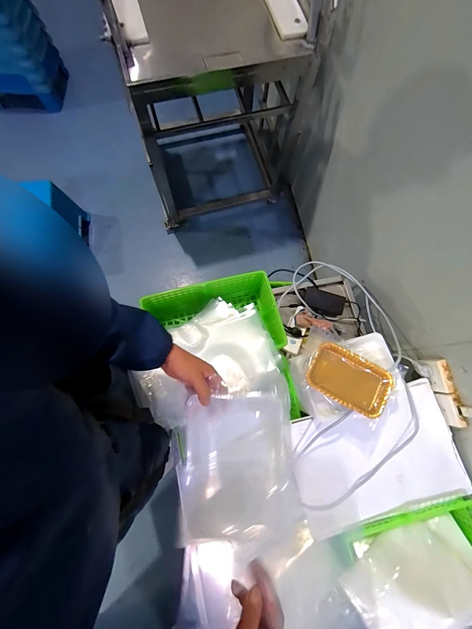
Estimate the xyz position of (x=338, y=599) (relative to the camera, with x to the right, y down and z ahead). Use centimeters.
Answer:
(22.6, 63.1, 59.1)

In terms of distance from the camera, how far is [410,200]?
2.811 feet

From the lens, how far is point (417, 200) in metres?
0.841

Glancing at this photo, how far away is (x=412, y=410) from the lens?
0.725 m

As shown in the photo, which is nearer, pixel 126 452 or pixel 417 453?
pixel 126 452

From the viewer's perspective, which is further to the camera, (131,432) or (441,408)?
(441,408)

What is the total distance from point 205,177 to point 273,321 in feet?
3.497

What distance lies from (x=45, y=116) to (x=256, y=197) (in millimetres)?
1241

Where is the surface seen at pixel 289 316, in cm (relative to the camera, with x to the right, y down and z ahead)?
(18.1, 0.6, 89.8)

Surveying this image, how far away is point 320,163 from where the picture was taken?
45.00 inches

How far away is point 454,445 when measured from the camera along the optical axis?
714mm

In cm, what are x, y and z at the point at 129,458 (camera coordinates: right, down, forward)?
(-17.1, 23.1, 42.9)

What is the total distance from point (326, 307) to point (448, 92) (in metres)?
0.633

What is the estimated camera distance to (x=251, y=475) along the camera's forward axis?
1.447 ft

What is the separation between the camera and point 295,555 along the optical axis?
0.696 metres

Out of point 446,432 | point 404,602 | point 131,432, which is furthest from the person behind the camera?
point 446,432

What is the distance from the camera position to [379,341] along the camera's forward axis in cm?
67.3

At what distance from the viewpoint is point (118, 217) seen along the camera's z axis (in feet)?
4.608

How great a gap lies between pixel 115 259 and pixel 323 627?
1514 mm

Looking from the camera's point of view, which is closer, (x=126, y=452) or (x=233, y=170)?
(x=126, y=452)

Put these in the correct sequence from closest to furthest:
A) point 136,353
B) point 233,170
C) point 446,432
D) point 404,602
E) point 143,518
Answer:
point 136,353
point 404,602
point 446,432
point 143,518
point 233,170

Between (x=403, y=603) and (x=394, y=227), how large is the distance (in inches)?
39.20

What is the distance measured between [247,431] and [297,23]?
1.164 m
